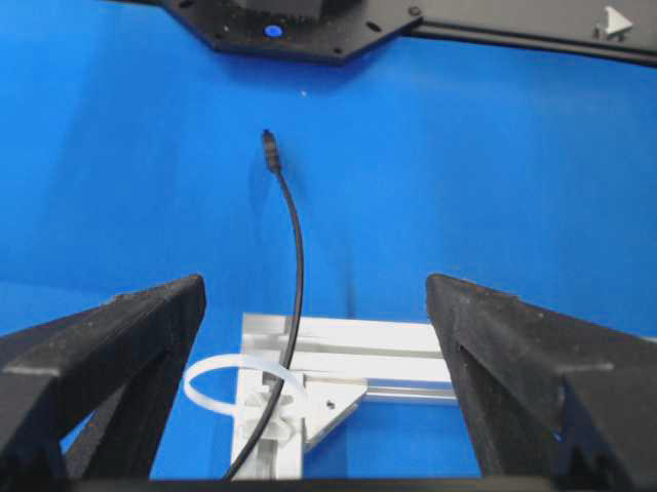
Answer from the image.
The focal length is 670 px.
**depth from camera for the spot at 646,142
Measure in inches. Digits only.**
18.0

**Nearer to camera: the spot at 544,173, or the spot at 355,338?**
spot at 355,338

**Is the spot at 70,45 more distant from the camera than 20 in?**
No.

